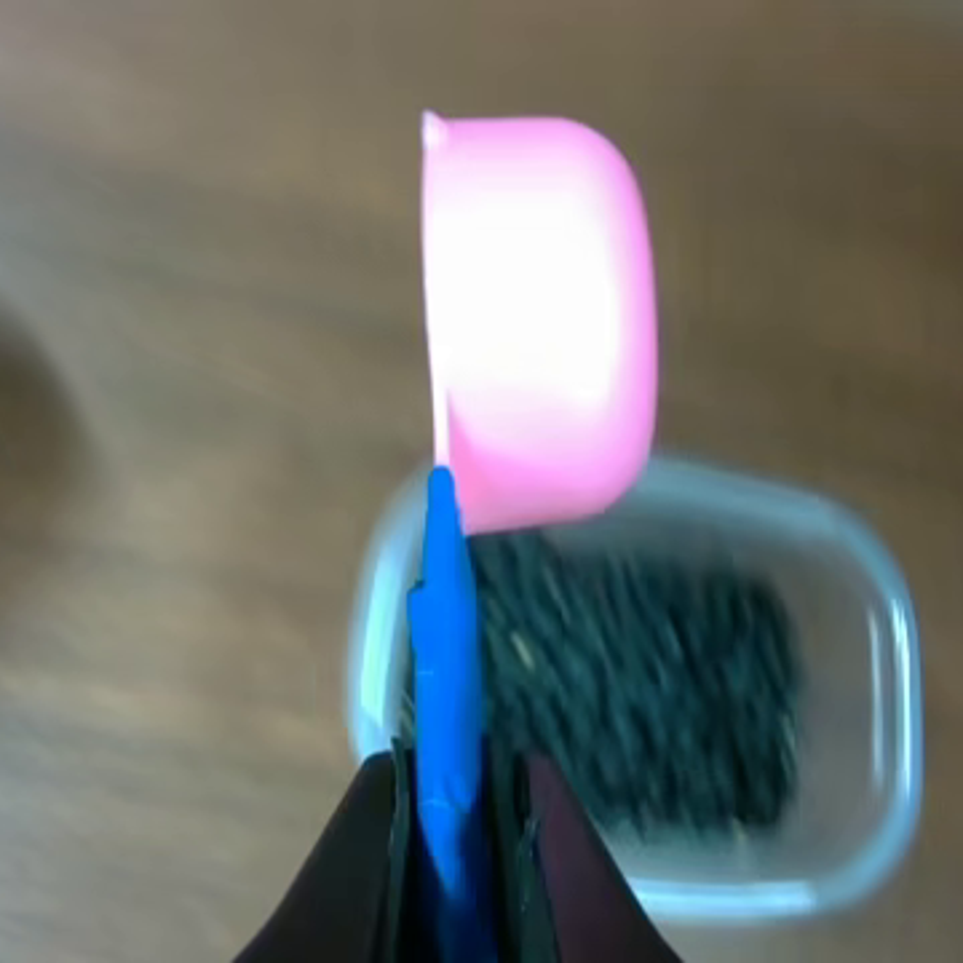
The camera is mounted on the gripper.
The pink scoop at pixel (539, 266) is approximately three centimetres in width.
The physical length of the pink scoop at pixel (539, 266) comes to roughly six centimetres.
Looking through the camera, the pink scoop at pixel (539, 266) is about twelve centimetres away.
